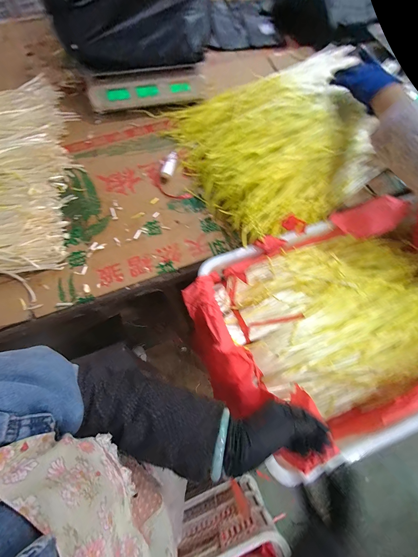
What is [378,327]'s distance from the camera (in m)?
0.519

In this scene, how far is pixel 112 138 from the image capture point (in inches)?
26.69

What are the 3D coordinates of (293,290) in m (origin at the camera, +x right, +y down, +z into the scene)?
(0.200, 0.027, 0.554)

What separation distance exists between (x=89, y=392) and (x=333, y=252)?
0.572m

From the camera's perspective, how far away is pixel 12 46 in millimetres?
835

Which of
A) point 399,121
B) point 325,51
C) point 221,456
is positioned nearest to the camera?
point 221,456

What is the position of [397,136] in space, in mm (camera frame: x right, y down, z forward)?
(350, -264, 434)

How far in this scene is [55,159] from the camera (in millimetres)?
592

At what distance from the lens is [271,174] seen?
1.564 feet

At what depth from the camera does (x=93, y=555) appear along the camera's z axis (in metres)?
0.158

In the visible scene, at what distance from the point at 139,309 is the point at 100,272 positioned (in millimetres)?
697

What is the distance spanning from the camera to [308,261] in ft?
1.873

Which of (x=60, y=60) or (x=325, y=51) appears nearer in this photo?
(x=325, y=51)

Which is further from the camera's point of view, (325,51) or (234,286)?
(325,51)

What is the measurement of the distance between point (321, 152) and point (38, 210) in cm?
64.4

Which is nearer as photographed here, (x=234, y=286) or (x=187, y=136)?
(x=234, y=286)

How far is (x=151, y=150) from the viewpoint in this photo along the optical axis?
657 mm

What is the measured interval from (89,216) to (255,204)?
404mm

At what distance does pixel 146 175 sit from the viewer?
0.626 m

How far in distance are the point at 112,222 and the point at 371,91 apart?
64.0 centimetres

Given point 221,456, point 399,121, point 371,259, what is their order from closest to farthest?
point 221,456
point 399,121
point 371,259

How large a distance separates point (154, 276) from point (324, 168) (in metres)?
0.458

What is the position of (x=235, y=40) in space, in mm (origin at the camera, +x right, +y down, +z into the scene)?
(93, -843, 828)
